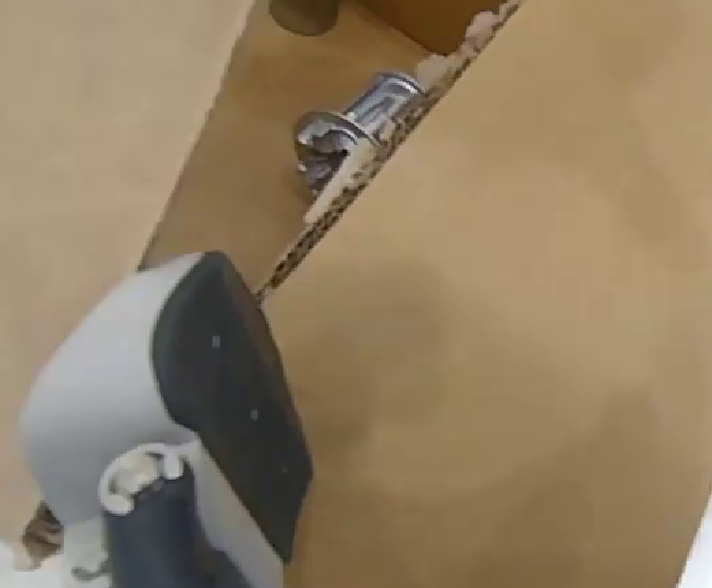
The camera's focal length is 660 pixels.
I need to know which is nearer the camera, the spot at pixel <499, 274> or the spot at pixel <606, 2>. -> the spot at pixel <499, 274>
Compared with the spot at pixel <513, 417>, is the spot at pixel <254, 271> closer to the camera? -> no
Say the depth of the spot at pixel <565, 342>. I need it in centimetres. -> 17.1 cm
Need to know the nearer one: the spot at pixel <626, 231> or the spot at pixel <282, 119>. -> the spot at pixel <626, 231>
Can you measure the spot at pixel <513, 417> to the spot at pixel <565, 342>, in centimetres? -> 2.6 cm
